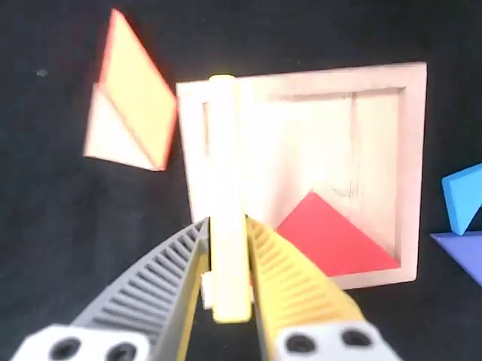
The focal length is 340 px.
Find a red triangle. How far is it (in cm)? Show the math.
Location: (331, 240)
Opposite edges: (293, 210), (368, 272)
Size in pixels = √((368 − 293)² + (272 − 210)²) = 97 px
True size ≈ 5.7 cm
Distance = focal length × true size / size in pixels = 340 × 5.7 / 97 = 20.0 cm
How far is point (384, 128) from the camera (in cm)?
18.1
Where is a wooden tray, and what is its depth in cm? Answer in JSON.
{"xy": [411, 172], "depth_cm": 18.5}
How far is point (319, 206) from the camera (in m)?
0.186
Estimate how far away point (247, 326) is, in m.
0.203
